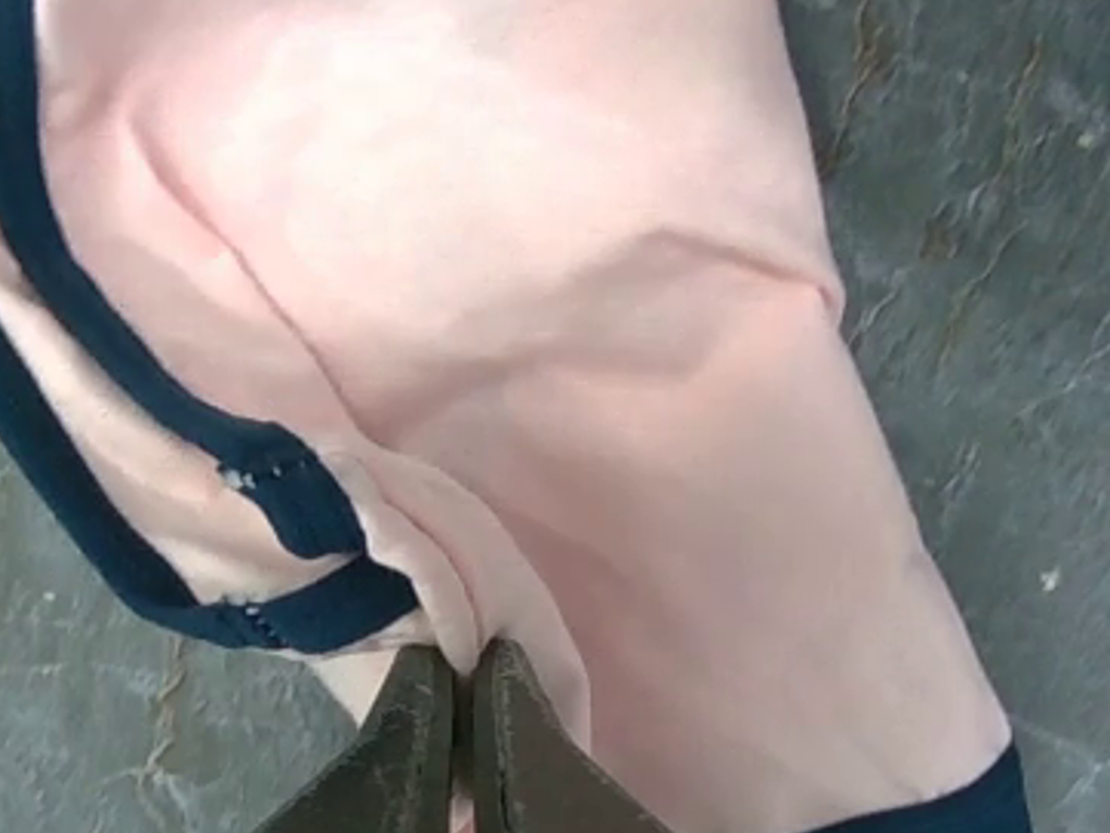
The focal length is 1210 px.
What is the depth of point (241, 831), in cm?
20.7
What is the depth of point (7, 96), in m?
0.159
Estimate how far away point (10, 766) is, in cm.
20.6
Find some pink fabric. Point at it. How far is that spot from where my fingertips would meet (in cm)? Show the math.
Where the fingertips would meet: pixel (467, 675), depth ≈ 14.9 cm
Pink fabric: pixel (432, 149), depth ≈ 15.8 cm
Ahead = object depth − fingertip depth = 15.8 − 14.9 = 0.9 cm
Right of the fingertips ≈ -0.5 cm
Down from the fingertips ≈ -6.8 cm
Straight-line distance = √(ahead² + right² + down²) = √(0.9² + (-0.5)² + (-6.8)²) = 6.9 cm
